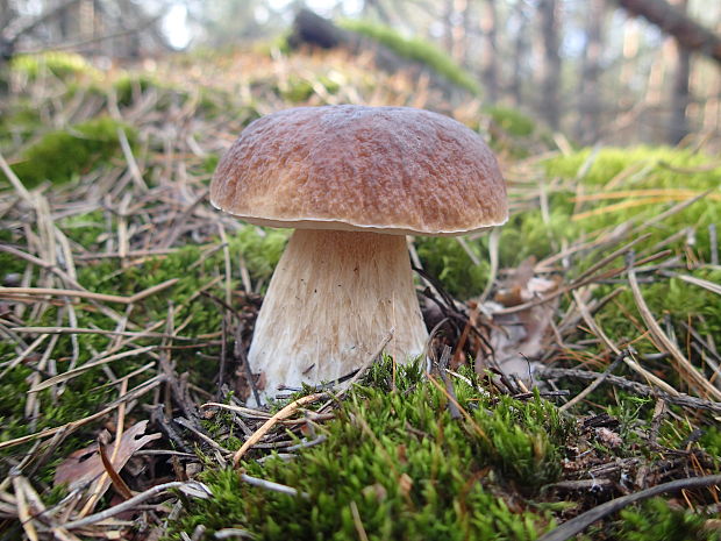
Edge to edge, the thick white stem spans 62 millimeters.
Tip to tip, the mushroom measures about 108 millimeters.
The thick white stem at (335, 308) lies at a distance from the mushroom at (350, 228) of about 39 millimeters.
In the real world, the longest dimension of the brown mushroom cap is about 90 millimeters.
